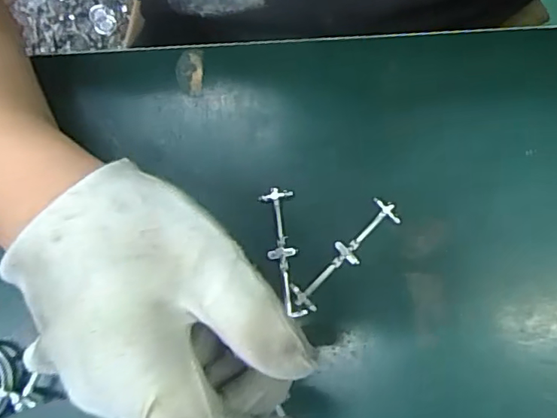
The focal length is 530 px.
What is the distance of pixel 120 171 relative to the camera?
9.07 inches

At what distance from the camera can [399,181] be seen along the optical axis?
0.965 ft

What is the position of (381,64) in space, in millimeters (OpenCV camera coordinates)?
(64, -89, 310)

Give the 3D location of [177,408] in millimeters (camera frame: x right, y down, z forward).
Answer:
(-32, 67, 204)

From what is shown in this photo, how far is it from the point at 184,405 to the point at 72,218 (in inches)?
3.12

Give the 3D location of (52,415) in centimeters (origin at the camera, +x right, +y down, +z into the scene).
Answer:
(-11.2, 10.4, 32.4)

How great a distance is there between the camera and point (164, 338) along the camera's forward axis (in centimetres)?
20.5

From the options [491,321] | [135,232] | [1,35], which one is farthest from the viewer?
[1,35]

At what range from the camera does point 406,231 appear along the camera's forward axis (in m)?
0.289

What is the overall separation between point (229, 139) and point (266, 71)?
49 mm

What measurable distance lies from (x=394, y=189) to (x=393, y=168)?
0.041 ft

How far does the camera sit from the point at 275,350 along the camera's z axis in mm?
215

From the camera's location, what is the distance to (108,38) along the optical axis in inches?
46.17

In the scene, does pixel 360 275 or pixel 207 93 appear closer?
pixel 360 275

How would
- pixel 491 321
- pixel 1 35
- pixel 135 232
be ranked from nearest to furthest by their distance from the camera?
1. pixel 135 232
2. pixel 491 321
3. pixel 1 35

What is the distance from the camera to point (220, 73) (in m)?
0.326

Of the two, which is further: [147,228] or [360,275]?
[360,275]

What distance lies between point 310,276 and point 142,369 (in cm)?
11.4

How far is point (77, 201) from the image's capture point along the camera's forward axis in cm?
22.0

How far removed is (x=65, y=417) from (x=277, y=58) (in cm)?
22.7

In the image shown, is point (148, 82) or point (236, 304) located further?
point (148, 82)

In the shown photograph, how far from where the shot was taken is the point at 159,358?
20.3cm

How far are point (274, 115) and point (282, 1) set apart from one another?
0.106 meters
